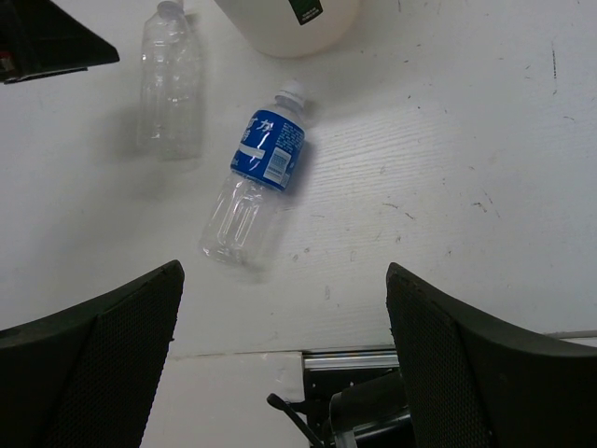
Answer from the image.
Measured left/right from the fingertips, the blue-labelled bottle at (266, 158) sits 28 mm left.
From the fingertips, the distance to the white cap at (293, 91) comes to 289 mm.
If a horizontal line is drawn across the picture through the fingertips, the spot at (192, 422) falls below it.
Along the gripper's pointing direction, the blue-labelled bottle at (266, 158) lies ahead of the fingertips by 206 mm.
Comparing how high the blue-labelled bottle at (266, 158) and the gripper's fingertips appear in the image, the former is higher.
